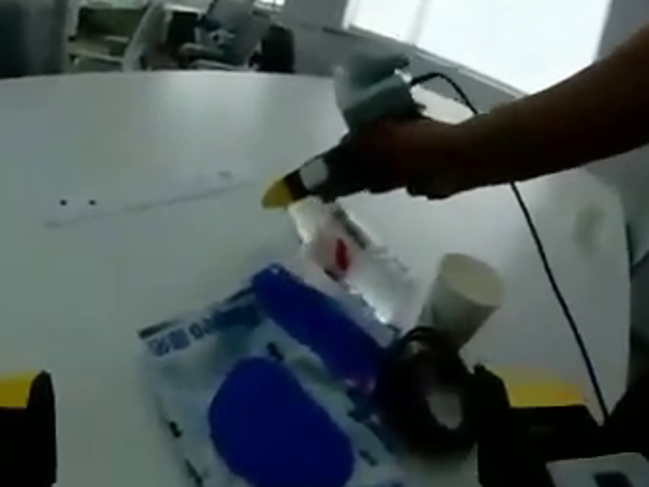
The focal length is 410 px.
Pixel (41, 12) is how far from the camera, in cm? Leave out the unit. 71.1
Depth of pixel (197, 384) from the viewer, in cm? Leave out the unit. 26.3
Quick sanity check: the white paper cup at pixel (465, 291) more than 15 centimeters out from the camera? yes
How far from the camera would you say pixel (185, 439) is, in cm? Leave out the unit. 22.8
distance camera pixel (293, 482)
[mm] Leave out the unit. 222
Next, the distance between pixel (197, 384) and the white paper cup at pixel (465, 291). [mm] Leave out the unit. 229
